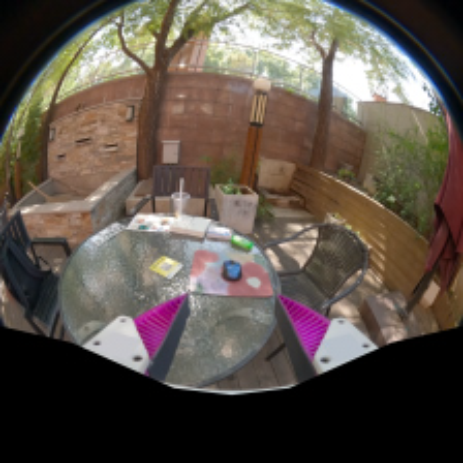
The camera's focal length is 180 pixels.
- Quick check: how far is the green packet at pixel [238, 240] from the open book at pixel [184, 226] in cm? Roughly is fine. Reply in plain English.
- They're about 23cm apart.
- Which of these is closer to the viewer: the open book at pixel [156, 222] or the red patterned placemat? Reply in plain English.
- The nearer one is the red patterned placemat.
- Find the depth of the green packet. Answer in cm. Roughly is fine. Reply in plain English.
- Close to 73cm.
